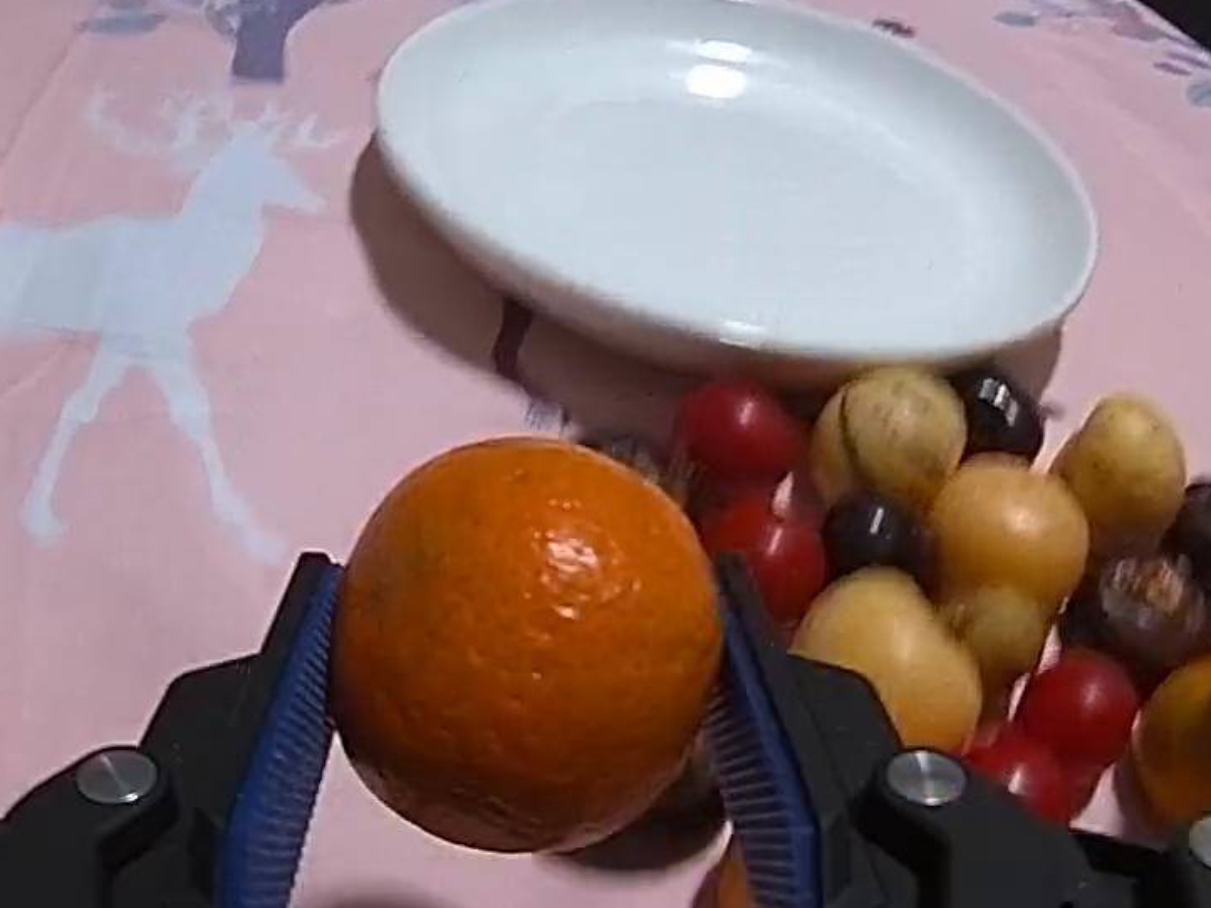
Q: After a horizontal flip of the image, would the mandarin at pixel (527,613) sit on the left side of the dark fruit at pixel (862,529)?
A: No
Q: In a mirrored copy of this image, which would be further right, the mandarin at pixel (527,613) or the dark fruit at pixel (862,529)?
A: The mandarin
